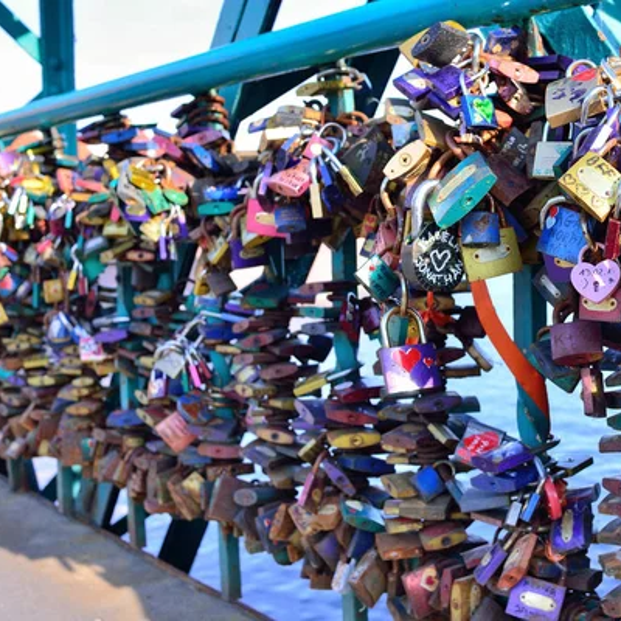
- What is the distance between the camera and the orange ribbon?
- approximately 1.34 meters
- What is the distance between the camera and the padlock with white heart drawing @ (409, 362)?
- approximately 1.33 meters
- What is the distance between the camera and pixel (494, 509)?
- approximately 1.38 meters
- What is the distance between the camera and pixel (446, 72)?
- approximately 1.25 meters
- What is the distance between the camera and pixel (478, 180)?
- approximately 1.22 meters
- What is the distance between the camera and pixel (301, 128)?
- approximately 1.55 meters
- What's the spatial distance between the padlock with white heart drawing @ (409, 362) and the orange ribbon @ (509, 348)?
- approximately 0.09 meters
